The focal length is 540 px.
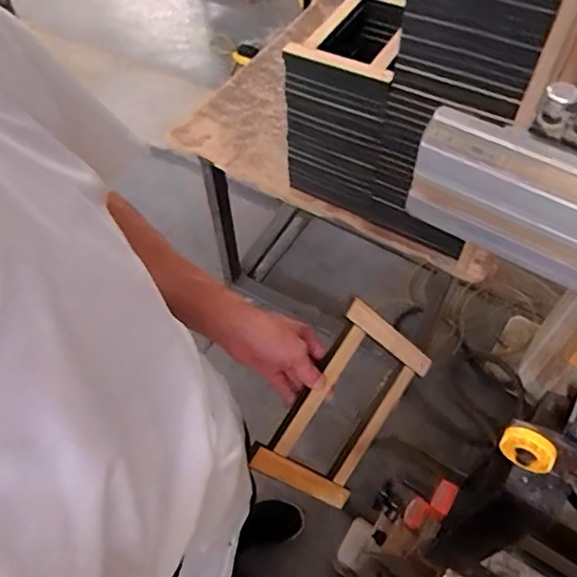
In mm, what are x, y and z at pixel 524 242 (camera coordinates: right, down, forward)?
(169, -33, 385)

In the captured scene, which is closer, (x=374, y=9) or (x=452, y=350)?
(x=374, y=9)

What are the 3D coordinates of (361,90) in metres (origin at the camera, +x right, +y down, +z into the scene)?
(0.117, -0.317, 0.862)

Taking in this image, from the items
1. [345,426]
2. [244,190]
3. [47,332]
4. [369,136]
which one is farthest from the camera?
[244,190]

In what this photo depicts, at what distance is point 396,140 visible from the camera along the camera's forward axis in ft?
2.95

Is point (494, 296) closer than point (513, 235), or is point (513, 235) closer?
point (513, 235)

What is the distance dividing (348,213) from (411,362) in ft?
1.46

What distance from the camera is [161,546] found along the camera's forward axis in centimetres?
38.2

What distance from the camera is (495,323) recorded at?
1.79 meters

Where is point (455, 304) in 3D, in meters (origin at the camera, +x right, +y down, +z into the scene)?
(0.575, 0.055, 1.856)

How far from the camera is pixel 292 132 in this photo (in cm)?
103.4

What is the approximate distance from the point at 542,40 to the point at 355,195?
17.60 inches

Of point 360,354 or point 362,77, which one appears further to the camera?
point 360,354

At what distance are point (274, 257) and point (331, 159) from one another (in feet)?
3.49

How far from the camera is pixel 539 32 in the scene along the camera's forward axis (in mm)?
664

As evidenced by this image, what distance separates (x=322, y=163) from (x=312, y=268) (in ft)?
3.13

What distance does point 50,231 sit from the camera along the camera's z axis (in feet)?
0.85

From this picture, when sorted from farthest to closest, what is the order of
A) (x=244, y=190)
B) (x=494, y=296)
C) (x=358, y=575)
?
(x=244, y=190) → (x=494, y=296) → (x=358, y=575)

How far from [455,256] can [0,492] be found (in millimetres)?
907

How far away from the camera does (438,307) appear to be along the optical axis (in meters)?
1.84

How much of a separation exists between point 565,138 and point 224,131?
101.9cm

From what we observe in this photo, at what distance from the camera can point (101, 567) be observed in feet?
0.95

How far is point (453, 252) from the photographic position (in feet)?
3.27
